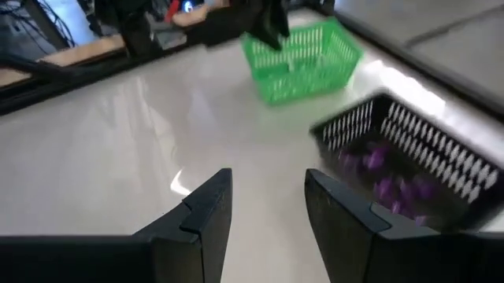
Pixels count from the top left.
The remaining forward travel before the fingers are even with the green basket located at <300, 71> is 10 inches.
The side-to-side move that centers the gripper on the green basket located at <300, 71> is 2 inches right.
